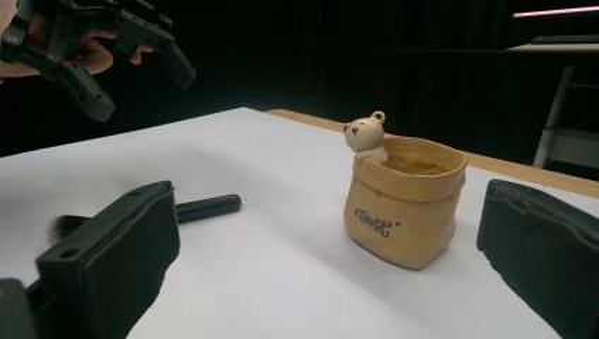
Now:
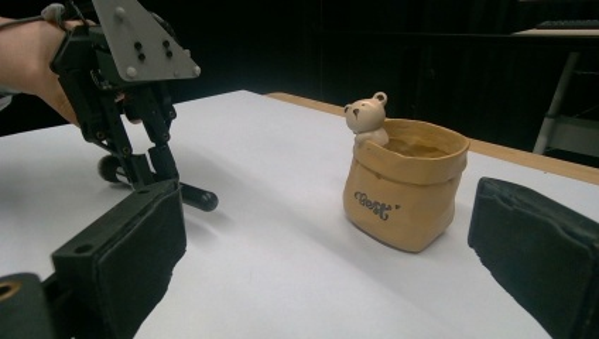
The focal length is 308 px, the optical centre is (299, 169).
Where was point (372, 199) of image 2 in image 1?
[372, 217]
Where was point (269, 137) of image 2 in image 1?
[269, 154]
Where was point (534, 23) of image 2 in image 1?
[528, 38]
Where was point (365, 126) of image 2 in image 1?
[364, 144]
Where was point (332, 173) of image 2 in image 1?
[333, 189]
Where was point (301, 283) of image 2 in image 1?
[303, 302]
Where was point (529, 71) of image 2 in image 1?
[525, 85]
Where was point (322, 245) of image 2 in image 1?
[324, 262]
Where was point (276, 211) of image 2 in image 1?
[277, 228]
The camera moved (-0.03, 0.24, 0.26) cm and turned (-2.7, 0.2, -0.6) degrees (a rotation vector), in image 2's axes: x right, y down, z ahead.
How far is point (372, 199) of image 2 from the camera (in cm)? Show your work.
Same point in image 1: (372, 217)
Lens distortion: small
With the camera's turn undone = (372, 217) rotated by (2.7, -0.2, 0.6) degrees = (370, 203)
Disparity in y = 203 - 199 = 4 px, too small to triangulate
Estimated depth: about 22.1 cm
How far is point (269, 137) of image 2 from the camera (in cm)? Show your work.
Same point in image 1: (269, 154)
Lens distortion: small
With the camera's turn undone = (269, 154) rotated by (2.7, -0.2, 0.6) degrees = (268, 139)
Disparity in y = 139 - 137 = 2 px, too small to triangulate
Estimated depth: about 44.6 cm
